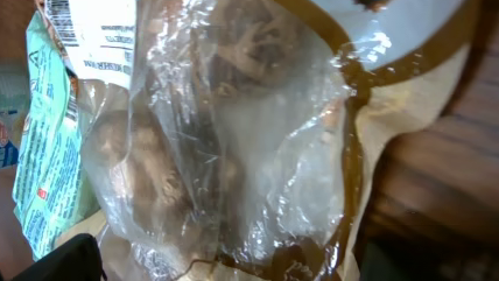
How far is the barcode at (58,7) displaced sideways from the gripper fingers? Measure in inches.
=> 2.5 inches left
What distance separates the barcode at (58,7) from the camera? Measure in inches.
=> 5.3 inches
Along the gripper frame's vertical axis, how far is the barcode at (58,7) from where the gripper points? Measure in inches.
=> 2.0 inches up
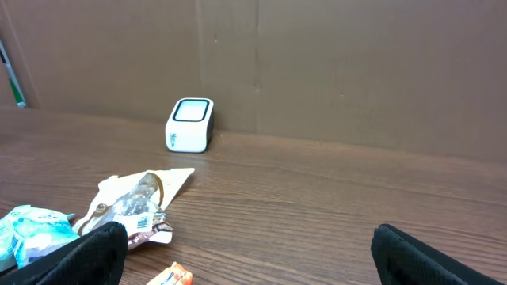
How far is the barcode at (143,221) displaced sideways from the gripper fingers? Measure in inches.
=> 5.2 inches left
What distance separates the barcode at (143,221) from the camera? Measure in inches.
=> 12.3 inches
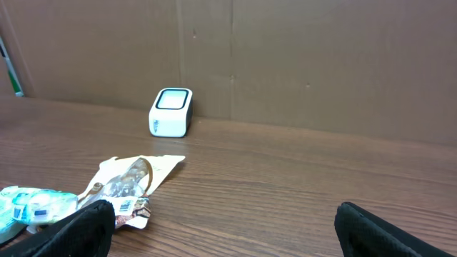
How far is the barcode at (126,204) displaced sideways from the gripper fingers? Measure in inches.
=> 5.3 inches left
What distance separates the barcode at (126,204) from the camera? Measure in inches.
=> 12.0 inches
